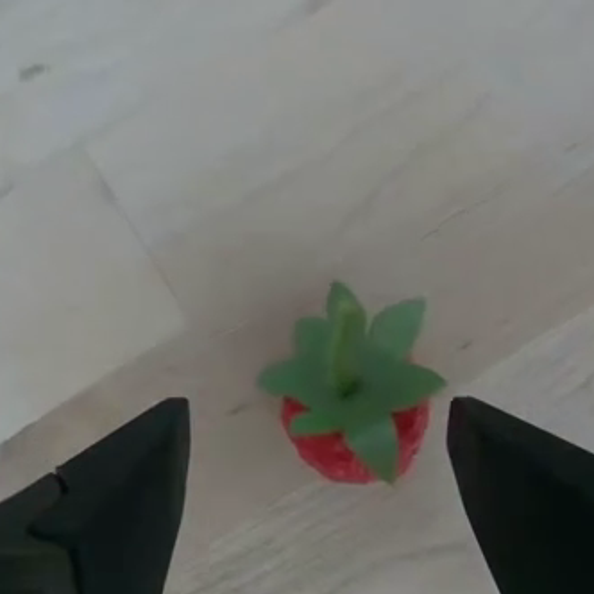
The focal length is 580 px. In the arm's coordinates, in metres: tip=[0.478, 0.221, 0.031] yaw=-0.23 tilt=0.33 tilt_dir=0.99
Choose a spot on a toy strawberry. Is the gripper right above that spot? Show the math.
Toy strawberry: pixel (356, 392)
Where the gripper would land: (315, 418)
Error right in the image: about 0.009 m
Error up in the image: about 0.005 m
Image right, in the arm's axes = (cos(yaw), sin(yaw)) = (cos(-0.23), sin(-0.23)) = (0.974, -0.228)
Image up, in the arm's axes = (-sin(yaw), cos(yaw)) = (0.228, 0.974)
Move = error right * image right + error up * image up = 0.009 * (0.974, -0.228) + 0.005 * (0.228, 0.974) = (0.010, 0.003) m
New position = tip + move = (0.478, 0.221) + (0.010, 0.003) = (0.488, 0.224) m
Distance to move = sqrt(0.010^2 + 0.003^2) = 0.010 m
Lined up (within 0.02 m)? 0.010 < 0.02, so yes
